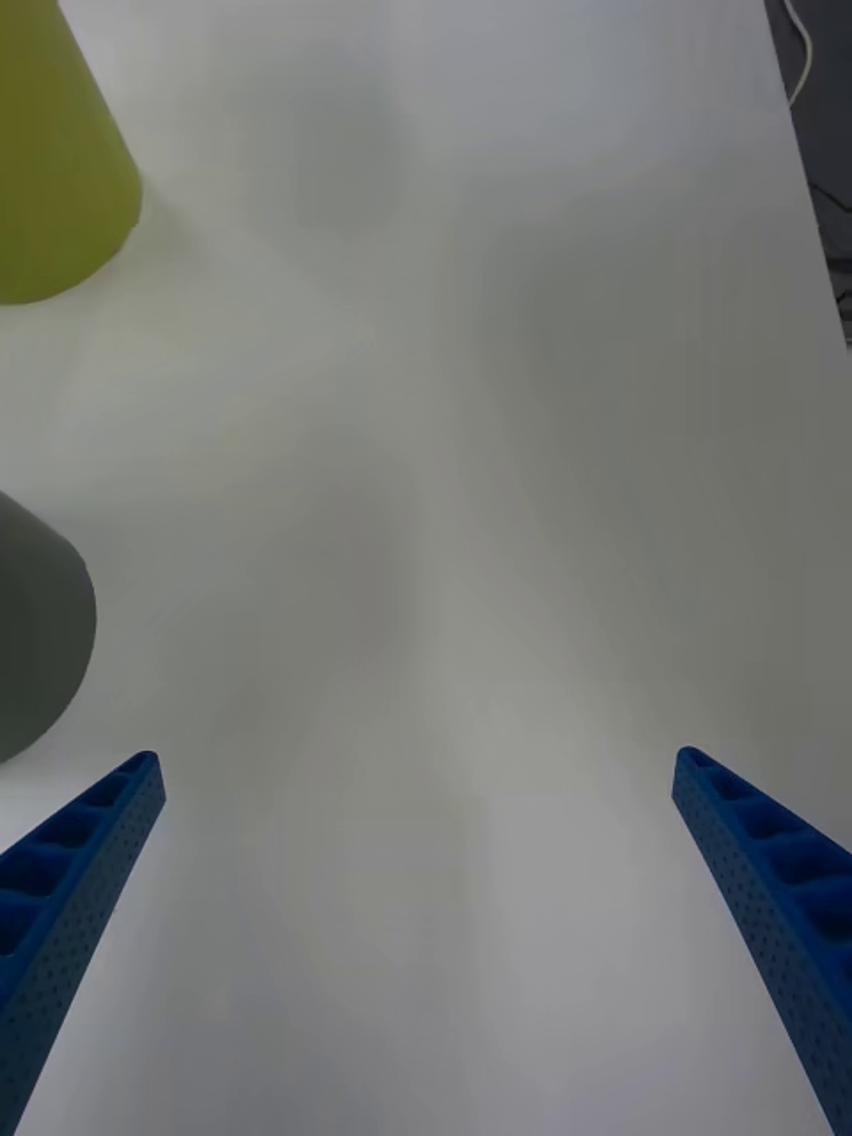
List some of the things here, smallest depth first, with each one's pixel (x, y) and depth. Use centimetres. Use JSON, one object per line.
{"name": "gray cup", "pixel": [47, 595], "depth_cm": 36.0}
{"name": "yellow-green cup", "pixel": [71, 187], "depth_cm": 43.1}

